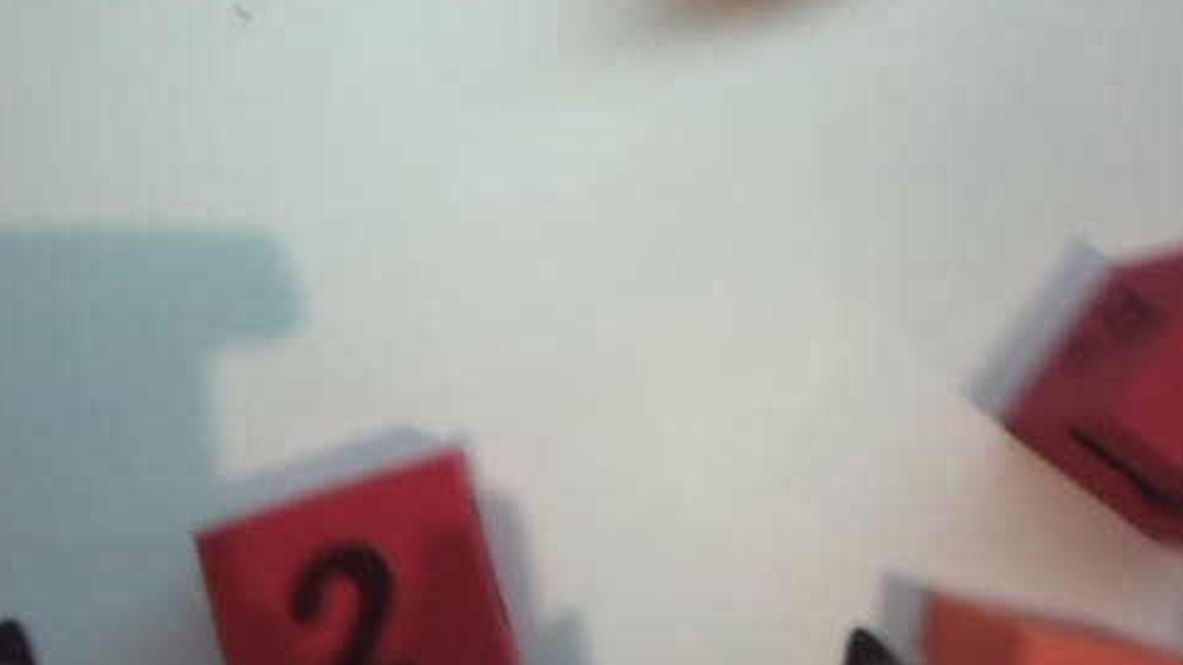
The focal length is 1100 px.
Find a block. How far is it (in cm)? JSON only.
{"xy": [363, 636], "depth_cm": 20.6}
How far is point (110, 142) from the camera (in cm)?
26.9
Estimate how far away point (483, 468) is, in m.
0.261
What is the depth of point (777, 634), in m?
0.258
